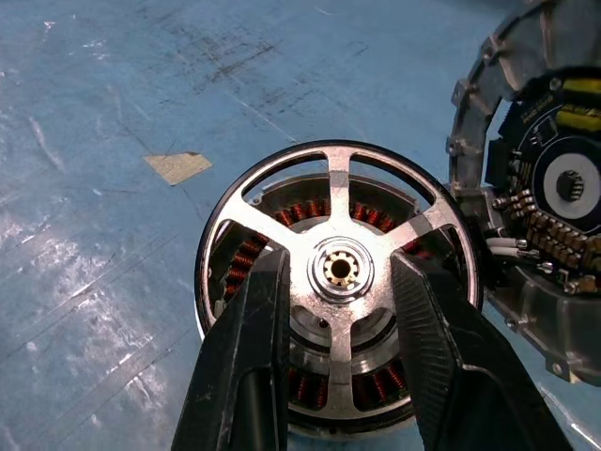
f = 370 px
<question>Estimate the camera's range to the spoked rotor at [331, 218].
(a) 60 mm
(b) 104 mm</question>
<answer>(b)</answer>
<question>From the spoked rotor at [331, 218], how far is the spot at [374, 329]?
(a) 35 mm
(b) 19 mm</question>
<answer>(a)</answer>
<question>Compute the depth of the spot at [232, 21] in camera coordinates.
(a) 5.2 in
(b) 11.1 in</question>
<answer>(b)</answer>
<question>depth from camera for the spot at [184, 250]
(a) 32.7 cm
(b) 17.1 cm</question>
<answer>(b)</answer>
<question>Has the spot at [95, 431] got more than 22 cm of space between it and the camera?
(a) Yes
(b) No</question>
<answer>(b)</answer>
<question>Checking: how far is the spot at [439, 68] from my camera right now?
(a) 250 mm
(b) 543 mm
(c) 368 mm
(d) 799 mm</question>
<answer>(a)</answer>
